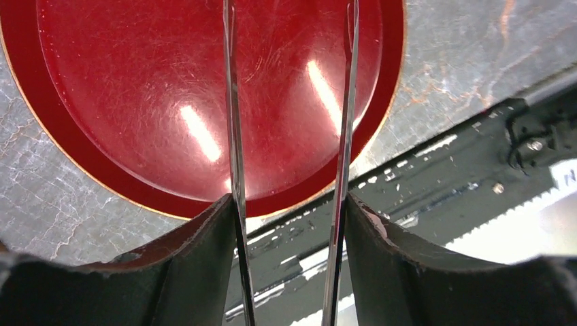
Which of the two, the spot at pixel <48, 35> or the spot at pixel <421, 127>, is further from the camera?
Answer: Comparing the spot at pixel <48, 35> with the spot at pixel <421, 127>, the object at greater depth is the spot at pixel <421, 127>.
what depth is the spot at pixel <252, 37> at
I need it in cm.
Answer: The distance between the lens and the spot at pixel <252, 37> is 25 centimeters.
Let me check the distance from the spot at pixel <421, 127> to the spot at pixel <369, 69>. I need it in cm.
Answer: The straight-line distance between the spot at pixel <421, 127> and the spot at pixel <369, 69> is 8 centimeters.
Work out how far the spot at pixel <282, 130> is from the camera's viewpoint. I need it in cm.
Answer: From the viewpoint of this photo, the spot at pixel <282, 130> is 27 centimeters away.
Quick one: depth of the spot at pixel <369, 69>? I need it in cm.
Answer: The distance between the lens and the spot at pixel <369, 69> is 26 centimeters.
